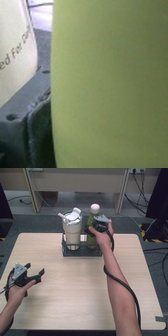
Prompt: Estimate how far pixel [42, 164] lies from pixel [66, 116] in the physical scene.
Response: Around 0.8 inches

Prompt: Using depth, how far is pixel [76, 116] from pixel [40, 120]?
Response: Around 0.6 inches

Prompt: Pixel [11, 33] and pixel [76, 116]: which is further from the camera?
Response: Pixel [11, 33]

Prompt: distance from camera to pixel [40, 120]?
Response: Around 3.2 inches

